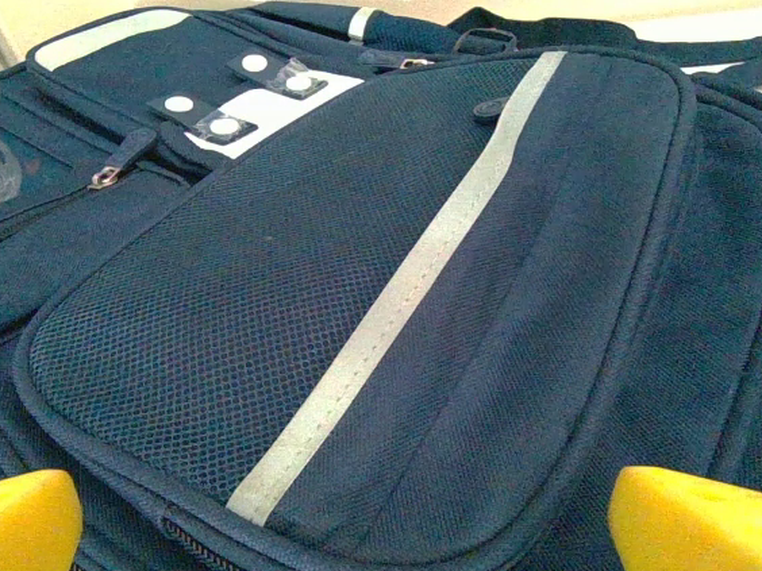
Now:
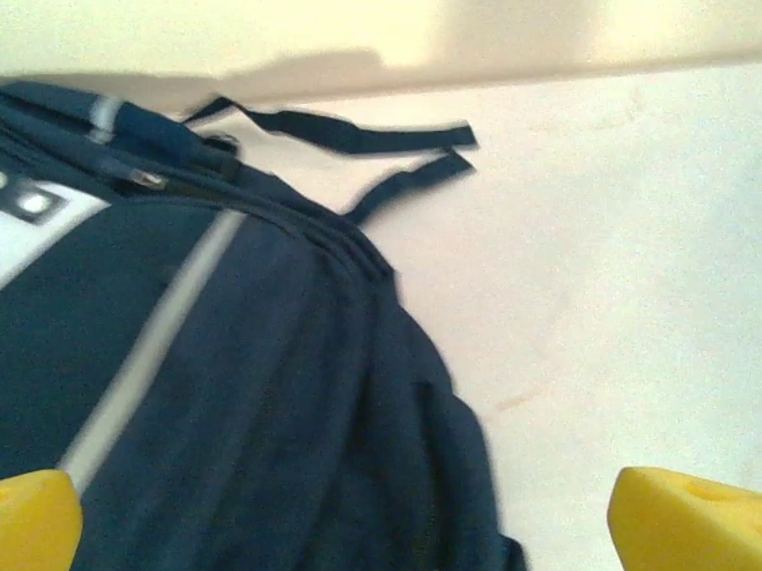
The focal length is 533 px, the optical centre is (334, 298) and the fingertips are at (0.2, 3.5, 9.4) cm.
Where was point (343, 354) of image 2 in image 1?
[746, 168]
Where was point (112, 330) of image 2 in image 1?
[422, 159]
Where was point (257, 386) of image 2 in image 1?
[654, 181]
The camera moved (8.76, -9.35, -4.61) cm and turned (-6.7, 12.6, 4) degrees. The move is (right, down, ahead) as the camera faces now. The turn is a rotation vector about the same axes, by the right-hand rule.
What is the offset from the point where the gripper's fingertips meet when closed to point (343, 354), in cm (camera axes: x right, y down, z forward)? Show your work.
Match in image 1: (746, 168)
Lens distortion: small
Corrected for the turn = (746, 168) rotated by (6.7, -12.6, -4) degrees = (584, 99)
Disparity in y = 99 - 354 = -255 px
Pixels from centre = 99 - 298 = -199 px
Depth = (focal length · move down - pixels from centre · move ahead) / disparity = (533 · (-9.35) - (-199) · (-4.61)) / (-255) = (-4983.55 - 917.39) / (-255) = -5900.94 / (-255) = 23.1 cm
Right of the camera = (x - centre x) · depth / focal length = (343 - 334) · 23.1 / 533 = 0.4 cm
Down from the camera = (y - centre y) · depth / focal length = (354 - 298) · 23.1 / 533 = 2.4 cm
From the fingertips = (right, down, depth) - fingertips = (0.4, 2.4, 23.1) - (0.2, 3.5, 9.4) = (0.2, -1.1, 13.7) cm
Is that point where the fingertips would close? no
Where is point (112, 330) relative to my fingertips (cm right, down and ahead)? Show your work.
Match in image 1: (422, 159)
Lens distortion: small
Corrected for the turn = (422, 159) rotated by (6.7, -12.6, -4) degrees = (293, 90)
Disparity in y = 90 - 330 = -240 px
Pixels from centre = 90 - 298 = -208 px
Depth = (focal length · move down - pixels from centre · move ahead) / disparity = (533 · (-9.35) - (-208) · (-4.61)) / (-240) = (-4983.55 - 958.88) / (-240) = -5942.43 / (-240) = 24.8 cm
Right of the camera = (x - centre x) · depth / focal length = (112 - 334) · 24.8 / 533 = -10.3 cm
Down from the camera = (y - centre y) · depth / focal length = (330 - 298) · 24.8 / 533 = 1.5 cm
From the fingertips = (right, down, depth) - fingertips = (-10.3, 1.5, 24.8) - (0.2, 3.5, 9.4) = (-10.5, -2.0, 15.4) cm
Is that point where the fingertips would close? no
